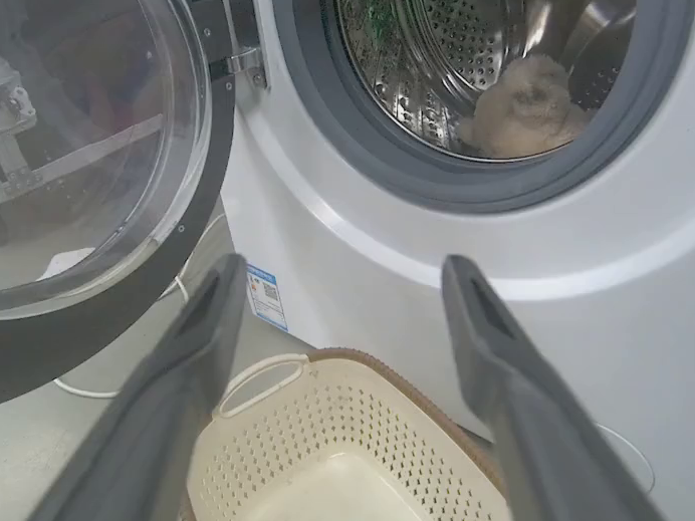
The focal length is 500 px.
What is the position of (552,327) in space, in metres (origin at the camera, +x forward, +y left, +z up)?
(0.436, -0.178, -0.058)

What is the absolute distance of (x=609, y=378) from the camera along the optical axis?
16.87 inches

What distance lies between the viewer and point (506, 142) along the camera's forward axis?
551 millimetres

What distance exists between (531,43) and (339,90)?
354 mm

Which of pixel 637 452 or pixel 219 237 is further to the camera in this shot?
pixel 219 237

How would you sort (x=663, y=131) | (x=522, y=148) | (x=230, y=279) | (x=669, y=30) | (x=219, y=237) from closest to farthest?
(x=230, y=279), (x=669, y=30), (x=663, y=131), (x=522, y=148), (x=219, y=237)

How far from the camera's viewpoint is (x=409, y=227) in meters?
0.504

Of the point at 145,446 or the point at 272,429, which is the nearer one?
the point at 145,446

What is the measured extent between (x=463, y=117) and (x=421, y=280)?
0.315m

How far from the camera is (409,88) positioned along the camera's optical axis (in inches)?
28.89

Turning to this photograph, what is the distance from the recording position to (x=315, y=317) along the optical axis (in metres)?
0.677

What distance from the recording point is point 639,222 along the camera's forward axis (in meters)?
0.359

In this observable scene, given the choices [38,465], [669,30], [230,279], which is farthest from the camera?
[38,465]

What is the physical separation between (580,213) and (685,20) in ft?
0.482

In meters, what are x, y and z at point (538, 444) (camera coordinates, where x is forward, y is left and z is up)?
(0.070, -0.026, -0.026)

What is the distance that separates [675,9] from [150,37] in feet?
1.301

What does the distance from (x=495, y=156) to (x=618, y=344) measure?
25.4 cm

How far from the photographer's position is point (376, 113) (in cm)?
53.3

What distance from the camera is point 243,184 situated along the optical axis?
61.4 centimetres

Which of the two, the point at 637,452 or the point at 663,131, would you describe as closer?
the point at 663,131

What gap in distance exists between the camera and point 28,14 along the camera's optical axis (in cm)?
35.2

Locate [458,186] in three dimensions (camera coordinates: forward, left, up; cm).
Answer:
(44.2, -9.9, 6.7)

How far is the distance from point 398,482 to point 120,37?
536 mm
